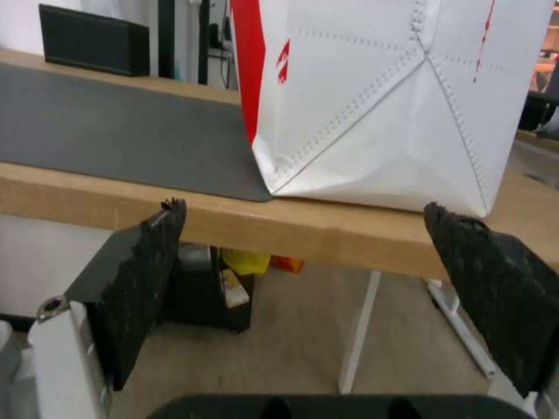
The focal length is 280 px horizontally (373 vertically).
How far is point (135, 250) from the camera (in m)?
0.092
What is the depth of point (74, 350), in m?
0.064
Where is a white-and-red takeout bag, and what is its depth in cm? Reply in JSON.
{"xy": [381, 102], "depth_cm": 20.8}
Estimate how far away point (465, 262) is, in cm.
9.7
